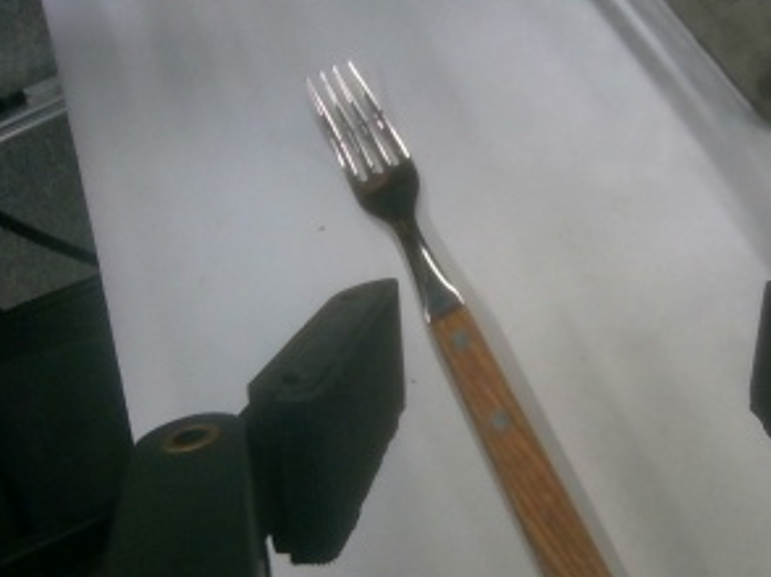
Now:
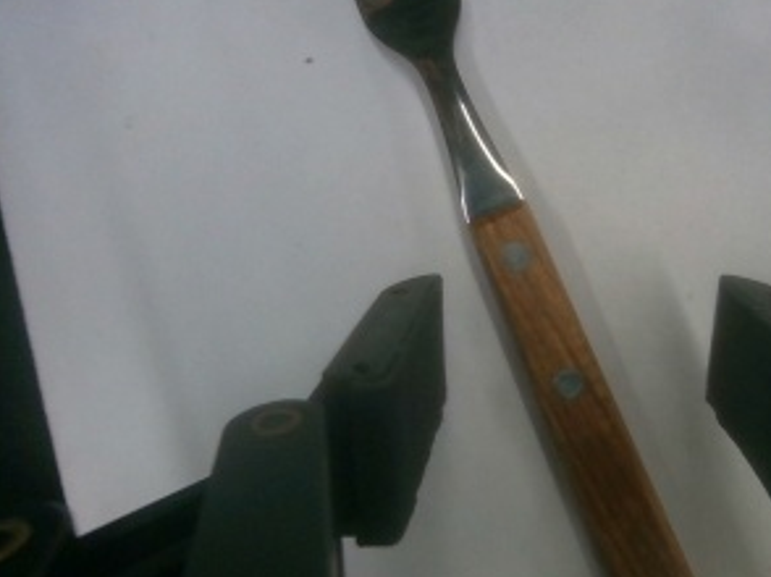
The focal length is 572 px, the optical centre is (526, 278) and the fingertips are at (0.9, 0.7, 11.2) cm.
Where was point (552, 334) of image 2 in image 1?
[487, 388]
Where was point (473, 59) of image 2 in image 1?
[429, 218]
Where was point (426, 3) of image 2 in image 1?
[397, 186]
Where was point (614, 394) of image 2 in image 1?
[532, 424]
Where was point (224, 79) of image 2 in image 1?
[265, 246]
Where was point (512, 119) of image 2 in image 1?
[458, 255]
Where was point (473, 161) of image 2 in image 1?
[430, 282]
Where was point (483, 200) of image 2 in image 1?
[438, 306]
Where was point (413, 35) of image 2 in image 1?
[389, 206]
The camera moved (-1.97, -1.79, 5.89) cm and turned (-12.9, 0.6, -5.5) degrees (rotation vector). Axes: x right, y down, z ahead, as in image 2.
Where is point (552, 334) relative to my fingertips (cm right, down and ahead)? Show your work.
Same point in image 1: (487, 388)
Lens distortion: small
Corrected for the turn = (487, 388) rotated by (12.9, -0.6, 5.5) degrees = (478, 254)
Shift in y = 254 - 334 = -80 px
Pixels from centre = 254 - 278 = -24 px
Depth = (focal length * move down - pixels from centre * move ahead) / shift = (572 * (-1.79) - (-24) * 5.89) / (-80) = (-1023.88 - (-141.36)) / (-80) = -882.52 / (-80) = 11.0 cm
Right of the camera = (x - centre x) * depth / focal length = (552 - 526) * 11.0 / 572 = 0.5 cm
Down from the camera = (y - centre y) * depth / focal length = (334 - 278) * 11.0 / 572 = 1.1 cm
Offset = (right, down, depth) - fingertips = (0.5, 1.1, 11.0) - (0.9, 0.7, 11.2) = (-0.4, 0.4, -0.2) cm
Between the fingers? yes
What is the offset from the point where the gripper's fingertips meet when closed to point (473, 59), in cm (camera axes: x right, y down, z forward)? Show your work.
Same point in image 1: (429, 218)
Lens distortion: small
Corrected for the turn = (429, 218) rotated by (12.9, -0.6, 5.5) degrees = (430, 72)
Shift in x = 430 - 473 = -43 px
Pixels from centre = 430 - 526 = -96 px
Depth = (focal length * move right - pixels from centre * move ahead) / shift = (572 * (-1.97) - (-96) * 5.89) / (-43) = (-1126.84 - (-565.44)) / (-43) = -561.4 / (-43) = 13.1 cm
Right of the camera = (x - centre x) * depth / focal length = (473 - 526) * 13.1 / 572 = -1.2 cm
Down from the camera = (y - centre y) * depth / focal length = (59 - 278) * 13.1 / 572 = -5.0 cm
Offset = (right, down, depth) - fingertips = (-1.2, -5.0, 13.1) - (0.9, 0.7, 11.2) = (-2.1, -5.7, 1.9) cm
Between the fingers? no
